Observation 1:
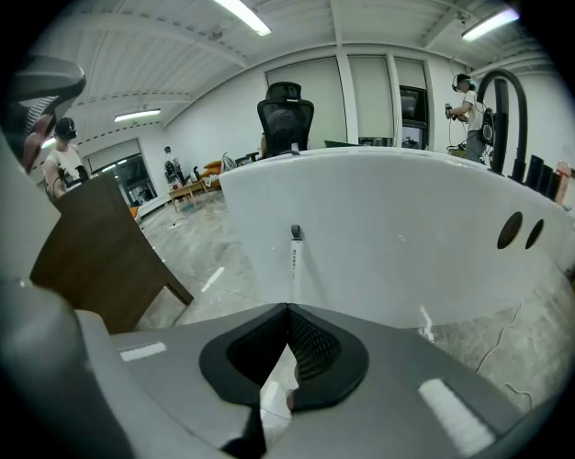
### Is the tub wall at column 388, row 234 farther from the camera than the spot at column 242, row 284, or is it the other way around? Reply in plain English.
I'd go with the spot at column 242, row 284.

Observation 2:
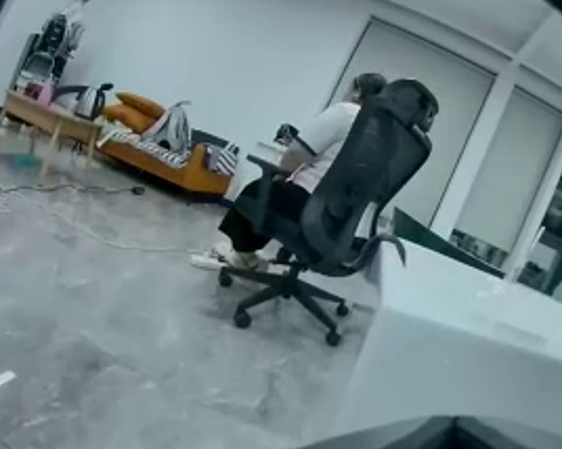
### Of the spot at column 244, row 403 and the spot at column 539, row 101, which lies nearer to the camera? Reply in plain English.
The nearer one is the spot at column 244, row 403.

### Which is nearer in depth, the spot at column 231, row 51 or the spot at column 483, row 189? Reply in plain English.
The spot at column 483, row 189, it seems.

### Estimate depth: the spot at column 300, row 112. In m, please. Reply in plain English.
The camera is 3.350 m from the spot at column 300, row 112.

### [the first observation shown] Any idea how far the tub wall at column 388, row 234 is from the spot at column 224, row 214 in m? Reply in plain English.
Straight line: 1.781 m.

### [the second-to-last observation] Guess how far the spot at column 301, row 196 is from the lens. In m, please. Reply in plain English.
About 0.220 m.

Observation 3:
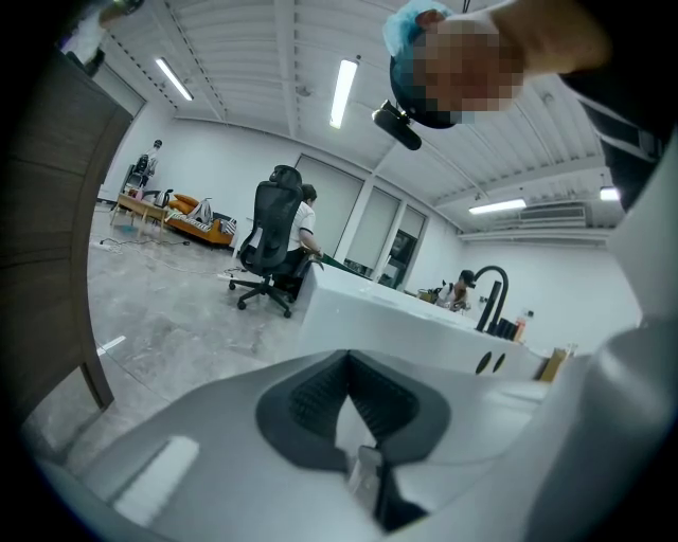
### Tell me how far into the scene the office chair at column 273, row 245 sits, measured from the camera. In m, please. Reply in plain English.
1.131 m or so.

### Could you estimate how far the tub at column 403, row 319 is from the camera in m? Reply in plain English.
0.305 m, roughly.

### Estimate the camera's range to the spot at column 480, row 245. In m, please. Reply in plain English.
The camera is 3.333 m from the spot at column 480, row 245.

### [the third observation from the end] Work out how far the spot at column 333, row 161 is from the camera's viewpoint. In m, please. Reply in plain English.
It's 0.178 m away.

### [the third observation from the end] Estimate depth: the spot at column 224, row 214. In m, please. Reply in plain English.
The camera is 1.679 m from the spot at column 224, row 214.

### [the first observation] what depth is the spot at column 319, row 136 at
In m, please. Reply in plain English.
Approximately 2.604 m.

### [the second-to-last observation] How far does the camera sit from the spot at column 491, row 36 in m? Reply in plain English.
It's about 2.492 m away.

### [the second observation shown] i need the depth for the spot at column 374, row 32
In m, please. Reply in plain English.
About 3.149 m.

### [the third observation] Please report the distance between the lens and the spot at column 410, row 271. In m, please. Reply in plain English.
Its depth is about 3.612 m.

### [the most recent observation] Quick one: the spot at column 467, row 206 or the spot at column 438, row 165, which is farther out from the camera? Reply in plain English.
The spot at column 467, row 206, I'd say.

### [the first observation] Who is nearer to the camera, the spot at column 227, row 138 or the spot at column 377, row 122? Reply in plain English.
That would be the spot at column 377, row 122.

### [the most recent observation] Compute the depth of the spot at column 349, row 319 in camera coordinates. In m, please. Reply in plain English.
Its depth is about 0.277 m.

